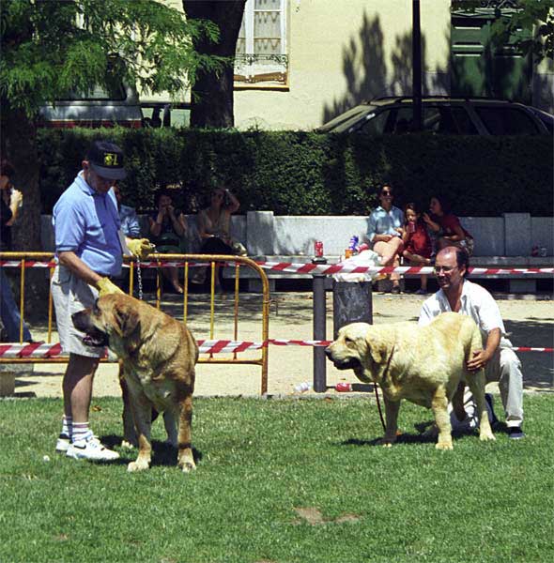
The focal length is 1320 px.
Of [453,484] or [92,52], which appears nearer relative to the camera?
[453,484]

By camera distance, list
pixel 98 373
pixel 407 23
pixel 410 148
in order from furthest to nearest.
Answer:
1. pixel 407 23
2. pixel 410 148
3. pixel 98 373

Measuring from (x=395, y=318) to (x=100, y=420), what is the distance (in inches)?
256

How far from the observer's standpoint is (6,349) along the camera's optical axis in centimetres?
1063

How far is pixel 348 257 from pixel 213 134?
3023 mm

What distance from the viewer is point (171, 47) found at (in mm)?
14273

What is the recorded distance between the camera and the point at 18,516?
689 cm

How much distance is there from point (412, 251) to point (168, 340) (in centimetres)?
1057

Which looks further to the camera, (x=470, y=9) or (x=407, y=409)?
(x=470, y=9)

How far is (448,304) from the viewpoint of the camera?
8906mm

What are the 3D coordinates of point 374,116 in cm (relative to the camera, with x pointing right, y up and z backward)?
(157, 266, -2138)

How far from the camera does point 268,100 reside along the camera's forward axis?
91.0ft

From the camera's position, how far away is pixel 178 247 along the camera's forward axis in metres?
17.7

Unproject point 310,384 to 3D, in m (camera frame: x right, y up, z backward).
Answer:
(0.28, -0.87, -11.20)

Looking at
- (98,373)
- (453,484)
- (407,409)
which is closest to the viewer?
(453,484)

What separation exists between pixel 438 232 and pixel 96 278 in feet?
35.0

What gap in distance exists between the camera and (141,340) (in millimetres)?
7727

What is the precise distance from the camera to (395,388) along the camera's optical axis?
327 inches

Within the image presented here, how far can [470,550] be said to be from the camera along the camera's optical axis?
6.43 meters

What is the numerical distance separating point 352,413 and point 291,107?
18595 mm

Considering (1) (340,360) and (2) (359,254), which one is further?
(2) (359,254)

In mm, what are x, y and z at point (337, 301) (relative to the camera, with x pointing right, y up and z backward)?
(495, -165, -10820)

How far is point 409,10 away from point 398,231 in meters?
10.8
